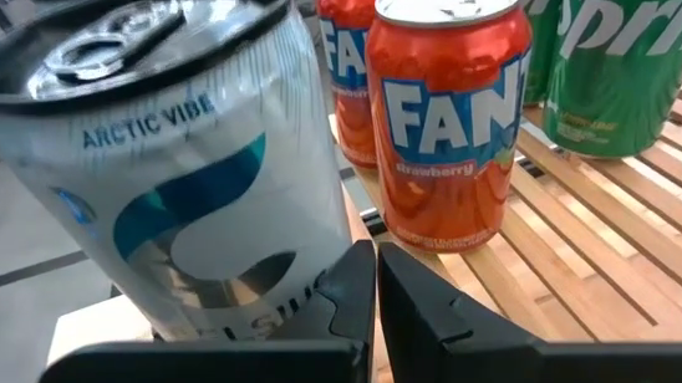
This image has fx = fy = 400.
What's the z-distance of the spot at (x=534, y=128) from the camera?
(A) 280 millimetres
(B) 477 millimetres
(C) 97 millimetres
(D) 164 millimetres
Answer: A
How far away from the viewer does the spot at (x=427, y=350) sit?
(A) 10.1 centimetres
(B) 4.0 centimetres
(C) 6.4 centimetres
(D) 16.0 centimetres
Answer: C
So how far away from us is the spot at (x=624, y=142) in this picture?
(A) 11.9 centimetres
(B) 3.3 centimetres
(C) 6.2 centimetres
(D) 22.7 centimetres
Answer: D
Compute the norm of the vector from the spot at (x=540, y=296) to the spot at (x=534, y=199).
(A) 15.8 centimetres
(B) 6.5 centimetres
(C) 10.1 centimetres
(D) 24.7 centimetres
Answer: B
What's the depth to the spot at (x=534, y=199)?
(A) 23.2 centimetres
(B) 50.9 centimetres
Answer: A
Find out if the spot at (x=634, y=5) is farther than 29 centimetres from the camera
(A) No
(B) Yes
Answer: A
